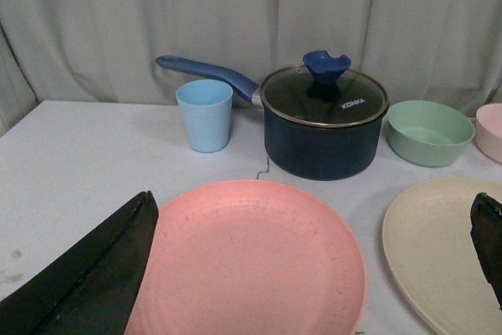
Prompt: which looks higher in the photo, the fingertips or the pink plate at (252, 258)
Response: The fingertips.

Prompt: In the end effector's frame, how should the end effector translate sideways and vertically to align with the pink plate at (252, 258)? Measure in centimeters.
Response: 2.7 cm to the left, then 25.6 cm down.

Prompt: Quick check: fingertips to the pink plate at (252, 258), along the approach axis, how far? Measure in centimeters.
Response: 19.0 cm.

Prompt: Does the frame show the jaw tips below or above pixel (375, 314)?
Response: Above.

